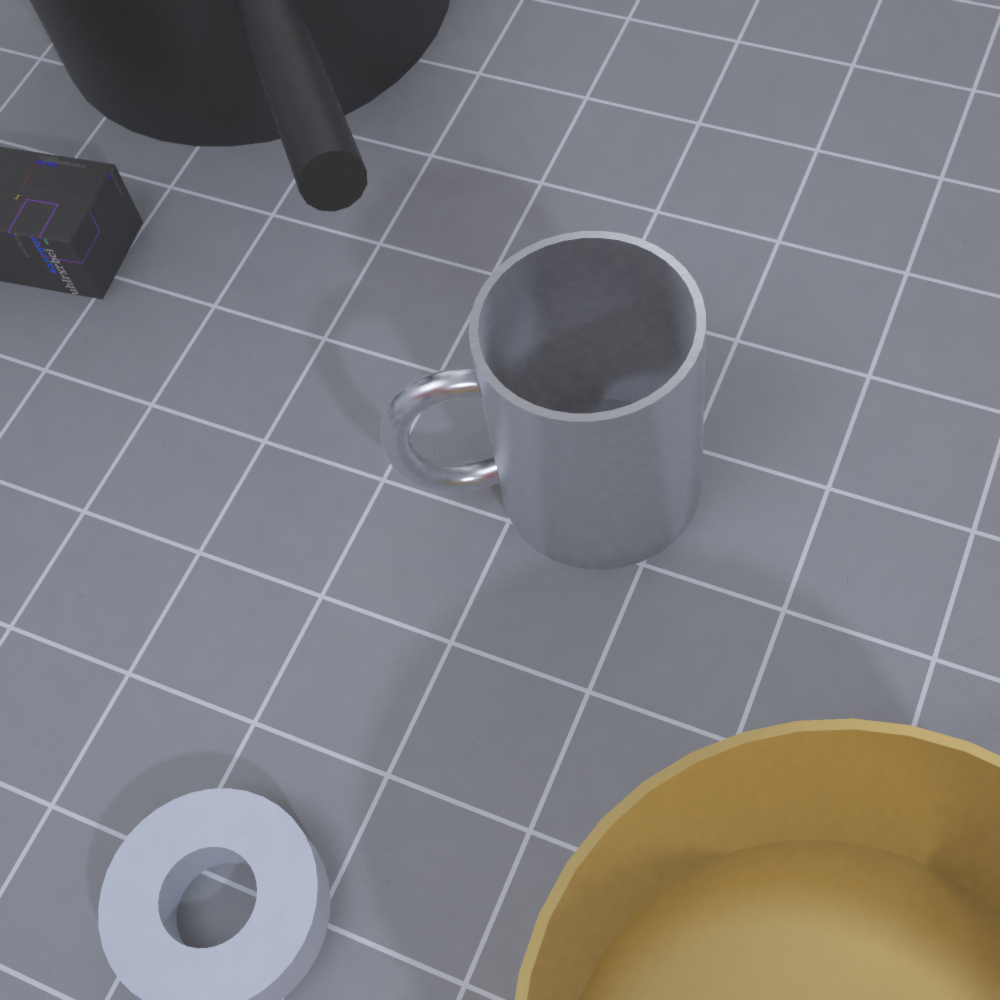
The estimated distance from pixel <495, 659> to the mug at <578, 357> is 11 cm.
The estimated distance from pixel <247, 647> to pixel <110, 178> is 21 cm.
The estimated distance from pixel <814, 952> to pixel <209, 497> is 28 cm.
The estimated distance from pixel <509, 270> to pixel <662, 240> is 14 cm.
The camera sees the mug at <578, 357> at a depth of 52 cm.
